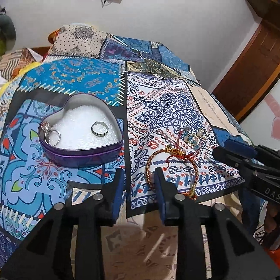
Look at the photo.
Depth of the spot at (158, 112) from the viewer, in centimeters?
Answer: 22.2 cm
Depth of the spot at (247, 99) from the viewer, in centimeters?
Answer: 125.5 cm
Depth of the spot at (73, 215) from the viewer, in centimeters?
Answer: 6.2 cm
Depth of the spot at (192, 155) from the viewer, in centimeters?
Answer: 16.1 cm
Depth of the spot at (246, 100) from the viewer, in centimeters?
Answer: 127.9 cm
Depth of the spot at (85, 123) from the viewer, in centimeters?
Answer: 15.6 cm
